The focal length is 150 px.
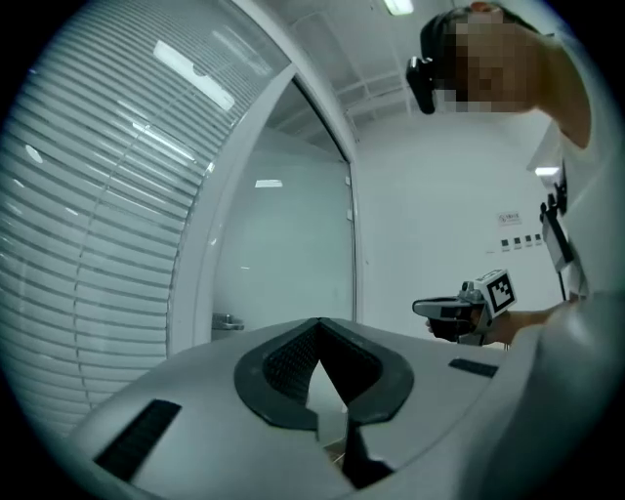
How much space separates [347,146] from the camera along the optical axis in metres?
1.11

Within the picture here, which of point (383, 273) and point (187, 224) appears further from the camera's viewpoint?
point (383, 273)

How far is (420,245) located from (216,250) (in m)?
1.23

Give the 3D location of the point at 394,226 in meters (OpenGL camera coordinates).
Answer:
(0.655, 0.199, -1.119)

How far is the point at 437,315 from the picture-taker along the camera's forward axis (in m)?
0.20

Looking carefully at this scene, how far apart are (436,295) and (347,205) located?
0.91 meters

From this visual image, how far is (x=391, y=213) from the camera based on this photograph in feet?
3.80

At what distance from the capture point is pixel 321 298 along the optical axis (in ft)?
2.00

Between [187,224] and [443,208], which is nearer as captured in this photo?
[187,224]

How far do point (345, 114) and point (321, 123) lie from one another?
0.87 m

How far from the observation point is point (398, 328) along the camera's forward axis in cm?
89.2

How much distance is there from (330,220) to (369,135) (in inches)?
64.99

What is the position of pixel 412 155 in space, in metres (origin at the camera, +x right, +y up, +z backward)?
(0.995, 0.957, -1.180)

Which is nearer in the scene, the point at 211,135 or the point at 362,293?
the point at 211,135

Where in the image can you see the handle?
[227, 321]

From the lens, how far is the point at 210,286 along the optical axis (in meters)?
0.21

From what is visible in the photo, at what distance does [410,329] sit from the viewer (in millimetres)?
854

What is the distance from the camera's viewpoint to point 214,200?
230mm
